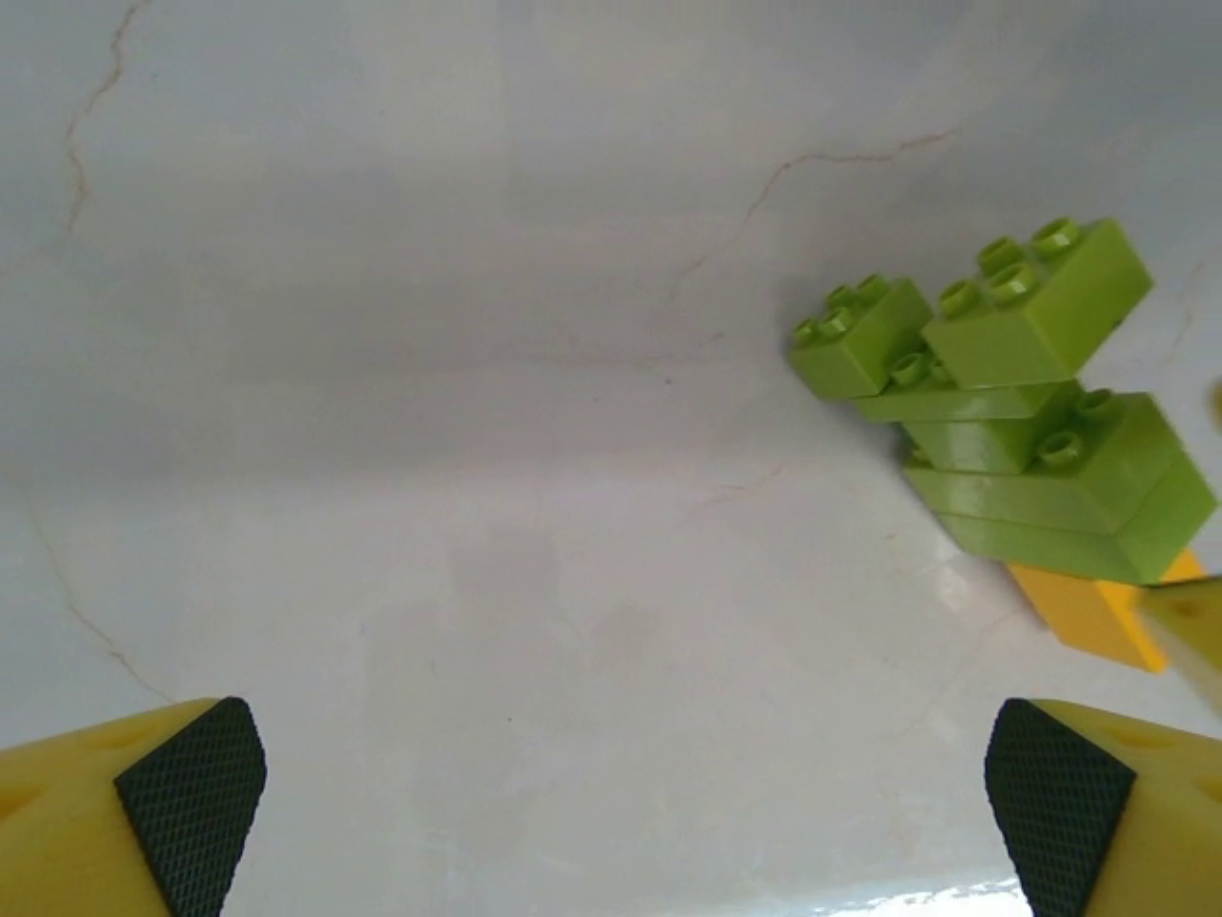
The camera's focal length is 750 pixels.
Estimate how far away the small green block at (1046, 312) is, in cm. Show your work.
True span ≈ 3.3 cm
Opposite edges: (982, 251), (1091, 354)
Span in pixels = √((1091 − 982)² + (354 − 251)²) = 150 px
Depth = focal length × true span / span in pixels = 750 × 3.3 / 150 = 16.5 cm
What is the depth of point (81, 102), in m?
0.224
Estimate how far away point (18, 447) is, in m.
0.208
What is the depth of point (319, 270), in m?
0.227
